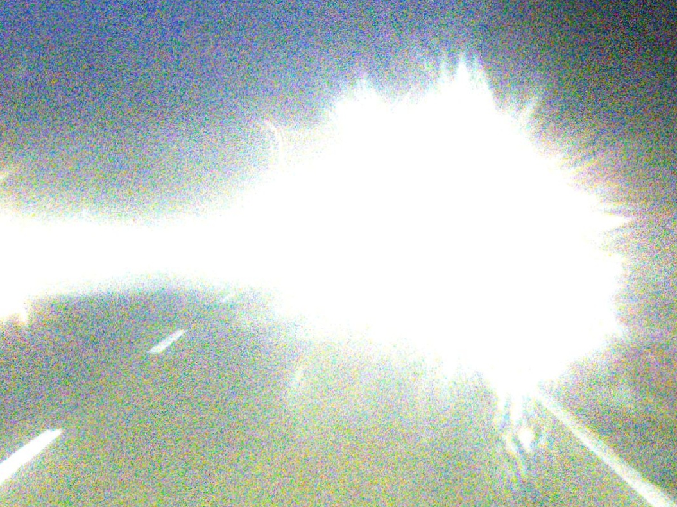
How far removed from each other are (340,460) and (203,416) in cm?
314

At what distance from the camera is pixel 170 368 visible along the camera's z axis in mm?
19907

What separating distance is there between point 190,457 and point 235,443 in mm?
957

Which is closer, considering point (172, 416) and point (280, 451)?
point (280, 451)

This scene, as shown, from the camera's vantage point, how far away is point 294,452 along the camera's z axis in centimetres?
1358

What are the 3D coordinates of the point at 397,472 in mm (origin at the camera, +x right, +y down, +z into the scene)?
(336, 1242, 12550)

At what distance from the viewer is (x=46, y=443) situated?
1383 cm

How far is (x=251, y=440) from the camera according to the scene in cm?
1432

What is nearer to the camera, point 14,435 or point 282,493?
point 282,493

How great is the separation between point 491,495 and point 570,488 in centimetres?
45

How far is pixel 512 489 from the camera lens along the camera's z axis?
11.8 meters

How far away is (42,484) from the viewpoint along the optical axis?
1192 cm

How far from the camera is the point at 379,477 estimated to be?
1218 centimetres

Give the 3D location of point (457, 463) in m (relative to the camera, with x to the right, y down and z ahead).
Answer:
(0.71, 1.24, 13.07)

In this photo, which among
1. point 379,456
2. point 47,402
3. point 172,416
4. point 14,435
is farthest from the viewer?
point 47,402

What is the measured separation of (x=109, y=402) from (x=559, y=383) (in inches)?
158

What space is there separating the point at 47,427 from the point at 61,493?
140 inches

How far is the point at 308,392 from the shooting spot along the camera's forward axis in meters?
17.8

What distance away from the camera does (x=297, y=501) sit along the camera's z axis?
11446mm

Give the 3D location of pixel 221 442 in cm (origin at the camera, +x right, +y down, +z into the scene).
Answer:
(-77, 123, 1437)

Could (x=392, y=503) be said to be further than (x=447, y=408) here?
No

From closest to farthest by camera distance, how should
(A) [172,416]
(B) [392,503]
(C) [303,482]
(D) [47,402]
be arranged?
(B) [392,503], (C) [303,482], (A) [172,416], (D) [47,402]

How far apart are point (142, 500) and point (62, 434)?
3.31m
